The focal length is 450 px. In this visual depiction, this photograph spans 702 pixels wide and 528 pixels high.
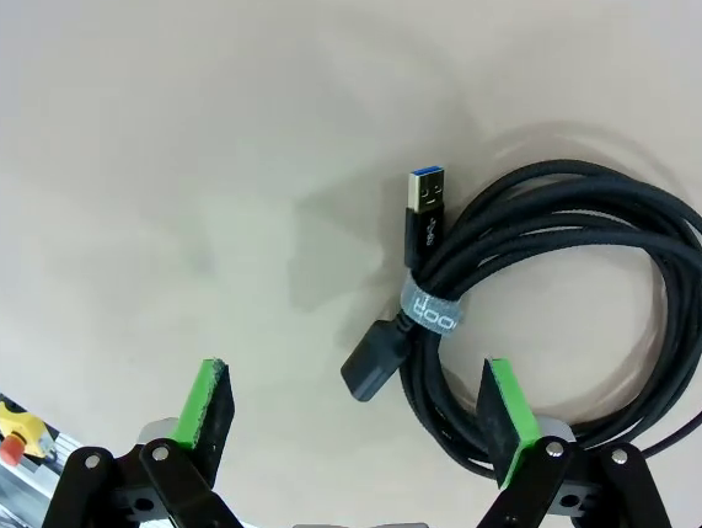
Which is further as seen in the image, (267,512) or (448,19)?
(267,512)

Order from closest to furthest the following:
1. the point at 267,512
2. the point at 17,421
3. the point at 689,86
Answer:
1. the point at 689,86
2. the point at 267,512
3. the point at 17,421

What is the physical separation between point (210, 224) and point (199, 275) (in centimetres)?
2.5

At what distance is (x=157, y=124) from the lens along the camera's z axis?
5.93 inches

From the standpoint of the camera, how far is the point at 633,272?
0.14 meters

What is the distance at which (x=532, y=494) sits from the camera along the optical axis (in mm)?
82

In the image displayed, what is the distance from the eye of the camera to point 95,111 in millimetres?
152

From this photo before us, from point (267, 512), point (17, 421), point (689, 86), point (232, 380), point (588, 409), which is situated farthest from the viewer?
point (17, 421)

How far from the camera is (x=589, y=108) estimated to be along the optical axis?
0.402 feet

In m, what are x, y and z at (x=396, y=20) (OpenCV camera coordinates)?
(0.014, -0.075, 0.122)

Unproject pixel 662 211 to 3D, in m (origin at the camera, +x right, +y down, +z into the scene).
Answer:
(0.106, -0.018, 0.123)

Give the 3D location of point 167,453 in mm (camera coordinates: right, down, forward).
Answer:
(-44, 46, 93)

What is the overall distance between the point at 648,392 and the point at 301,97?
178mm

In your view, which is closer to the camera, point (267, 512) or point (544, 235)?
point (544, 235)

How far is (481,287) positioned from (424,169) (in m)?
0.05

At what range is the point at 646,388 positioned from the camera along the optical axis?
15.2cm

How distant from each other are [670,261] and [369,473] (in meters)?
0.17

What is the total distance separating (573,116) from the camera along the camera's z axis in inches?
4.91

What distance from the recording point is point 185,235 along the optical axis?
0.17 m

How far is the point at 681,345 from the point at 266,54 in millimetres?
189

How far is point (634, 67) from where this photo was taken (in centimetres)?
11.3

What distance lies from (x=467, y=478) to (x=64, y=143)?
0.826ft

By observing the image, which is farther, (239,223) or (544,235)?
(239,223)
